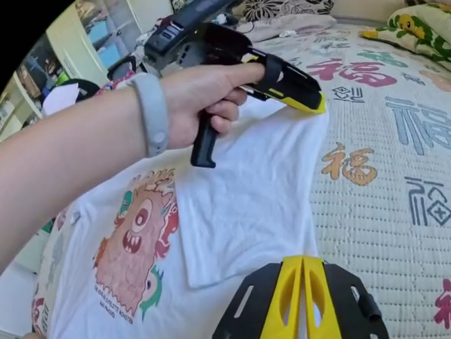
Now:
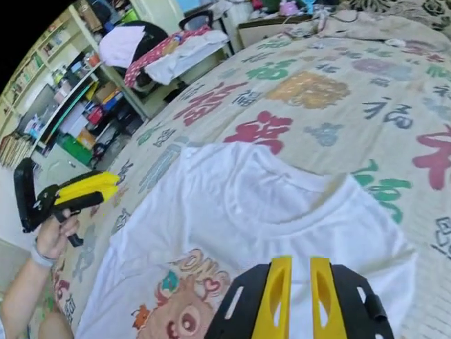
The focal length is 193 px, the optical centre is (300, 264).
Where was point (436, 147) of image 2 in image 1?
[322, 67]
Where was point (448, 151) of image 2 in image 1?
[334, 67]
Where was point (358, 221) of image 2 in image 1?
[271, 106]
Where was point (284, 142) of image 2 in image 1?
hidden
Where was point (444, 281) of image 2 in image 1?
[355, 111]
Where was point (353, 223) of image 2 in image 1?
[267, 108]
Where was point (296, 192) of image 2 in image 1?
hidden
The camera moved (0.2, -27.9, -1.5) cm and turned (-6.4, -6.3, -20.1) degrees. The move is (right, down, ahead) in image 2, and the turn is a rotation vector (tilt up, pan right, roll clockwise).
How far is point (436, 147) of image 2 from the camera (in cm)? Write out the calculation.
Same point in image 1: (322, 67)
Lens distortion: too large to triangulate
Estimated depth ≈ 30.7 cm
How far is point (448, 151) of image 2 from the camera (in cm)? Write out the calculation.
Same point in image 1: (334, 67)
Lens distortion: too large to triangulate
Estimated depth ≈ 30.2 cm
